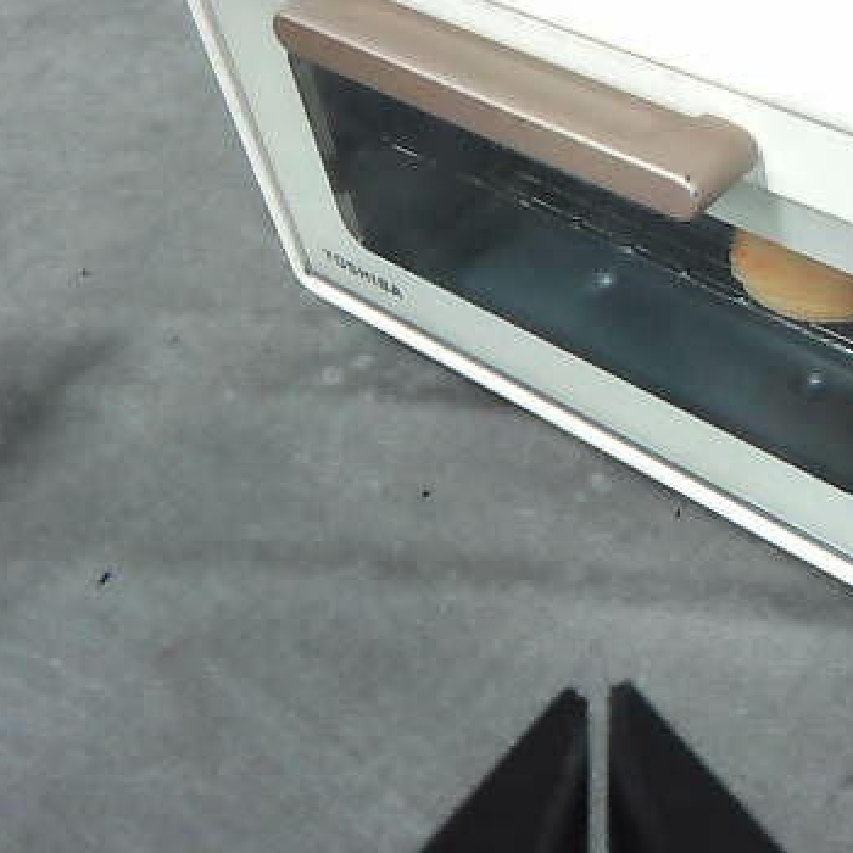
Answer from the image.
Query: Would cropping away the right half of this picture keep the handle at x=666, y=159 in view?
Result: no
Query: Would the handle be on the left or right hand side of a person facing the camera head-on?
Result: left
